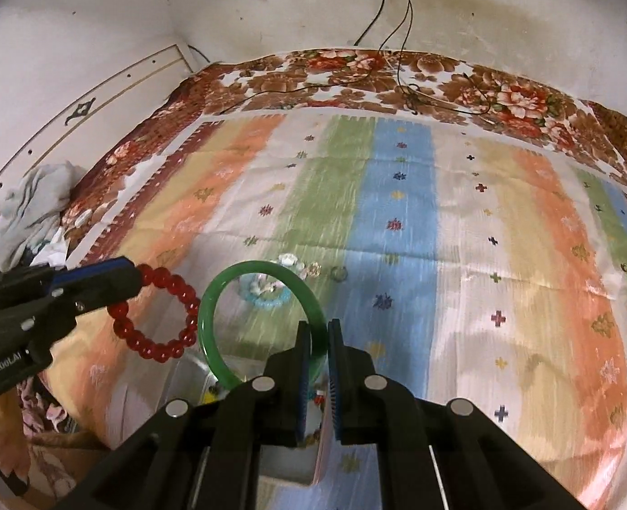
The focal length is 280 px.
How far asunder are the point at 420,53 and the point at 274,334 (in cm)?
98.0

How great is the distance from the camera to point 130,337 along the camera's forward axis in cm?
13.1

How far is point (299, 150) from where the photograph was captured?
1.703 ft

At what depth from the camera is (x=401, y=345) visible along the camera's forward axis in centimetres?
26.5

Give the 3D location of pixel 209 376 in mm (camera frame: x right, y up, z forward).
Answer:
(-111, -127, 259)

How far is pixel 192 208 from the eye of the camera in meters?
0.445

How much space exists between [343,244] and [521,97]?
2.561 ft

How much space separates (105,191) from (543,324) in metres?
0.898

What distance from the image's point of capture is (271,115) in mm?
642

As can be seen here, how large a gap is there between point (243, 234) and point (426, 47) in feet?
3.022

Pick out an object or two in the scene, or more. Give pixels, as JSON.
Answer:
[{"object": "green bangle", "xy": [229, 305]}]

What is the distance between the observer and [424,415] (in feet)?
0.211

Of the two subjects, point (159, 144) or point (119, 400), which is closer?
point (119, 400)

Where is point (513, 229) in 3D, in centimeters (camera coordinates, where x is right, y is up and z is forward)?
(29.7, 4.0, 33.5)

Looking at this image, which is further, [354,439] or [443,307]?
[443,307]

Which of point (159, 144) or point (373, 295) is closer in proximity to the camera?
point (373, 295)

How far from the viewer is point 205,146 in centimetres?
59.2

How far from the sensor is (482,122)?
56.1cm
